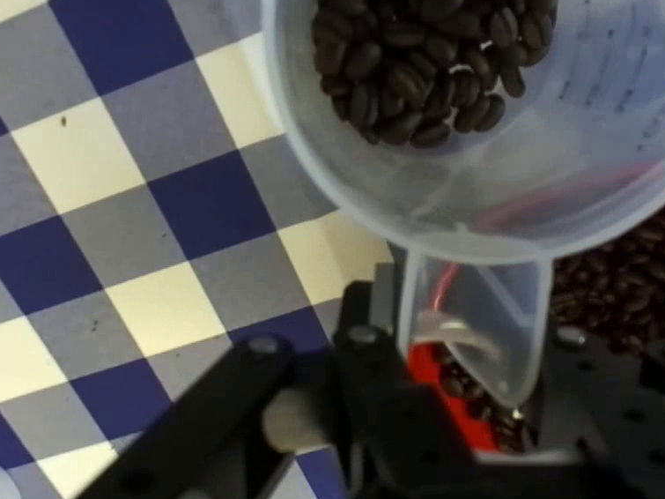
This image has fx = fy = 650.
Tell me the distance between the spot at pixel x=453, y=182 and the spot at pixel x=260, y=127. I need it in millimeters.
About 94 mm
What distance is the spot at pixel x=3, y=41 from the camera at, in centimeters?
About 24.4 cm
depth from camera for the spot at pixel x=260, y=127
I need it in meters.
About 0.259 m
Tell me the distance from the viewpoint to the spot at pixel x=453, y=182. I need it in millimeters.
About 199 mm
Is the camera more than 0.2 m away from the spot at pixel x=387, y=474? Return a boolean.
False
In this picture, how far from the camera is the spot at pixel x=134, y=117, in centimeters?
About 25.7 cm
